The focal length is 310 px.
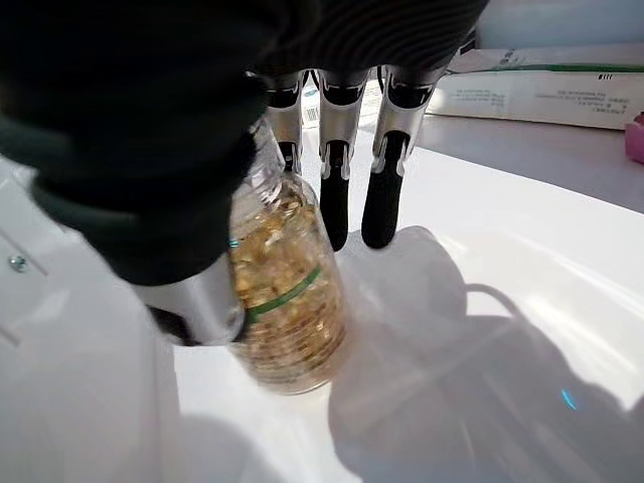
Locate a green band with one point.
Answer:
(284, 301)

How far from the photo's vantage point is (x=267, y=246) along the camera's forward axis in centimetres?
9.2

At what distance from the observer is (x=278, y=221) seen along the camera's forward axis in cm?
9.2
